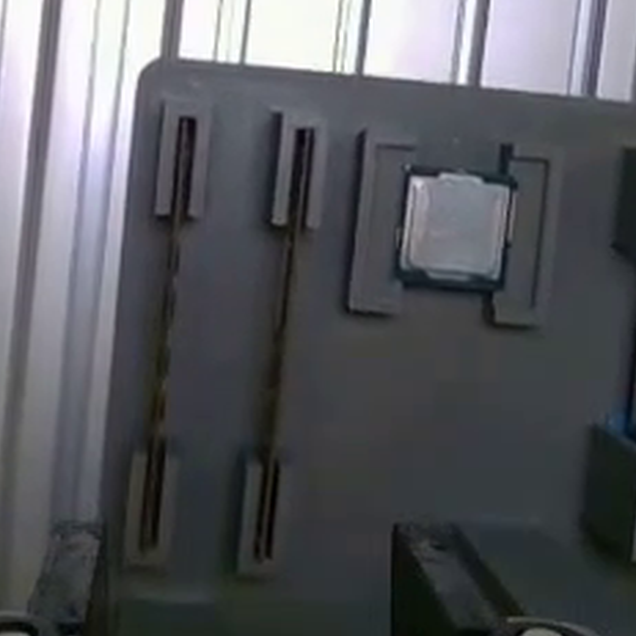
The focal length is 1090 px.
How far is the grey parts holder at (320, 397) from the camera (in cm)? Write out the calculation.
True size ≈ 17.0 cm
Edges: (116, 357), (626, 401)
Size in pixels = √((626 - 116)² + (401 - 357)²) = 512 px
Distance from the camera = focal length × true size / size in pixels = 1090 × 17.0 / 512 = 36.2 cm
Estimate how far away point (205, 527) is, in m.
0.359
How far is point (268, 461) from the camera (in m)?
0.350
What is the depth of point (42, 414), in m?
0.361
